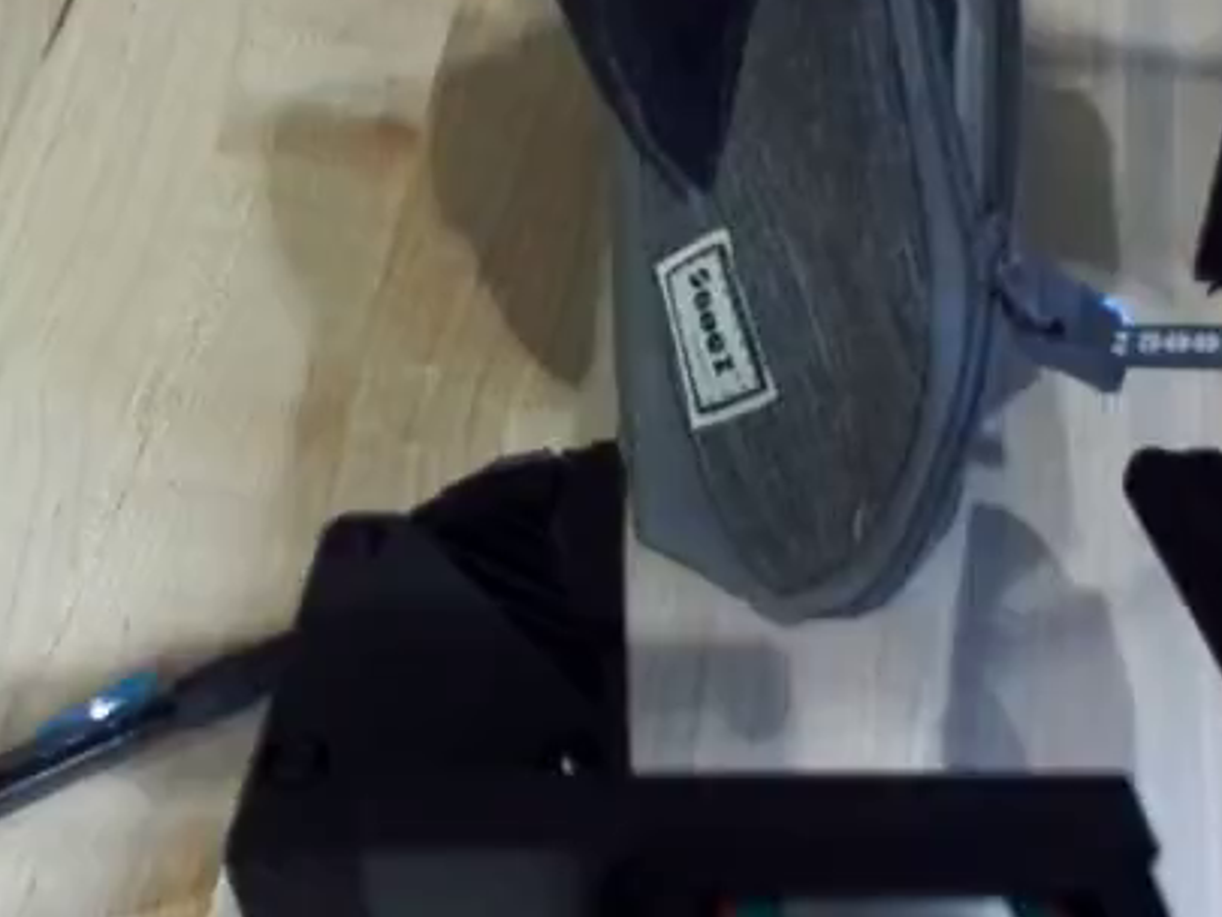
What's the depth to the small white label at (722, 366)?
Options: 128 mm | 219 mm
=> 219 mm
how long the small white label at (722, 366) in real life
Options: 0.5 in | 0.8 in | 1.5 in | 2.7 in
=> 1.5 in
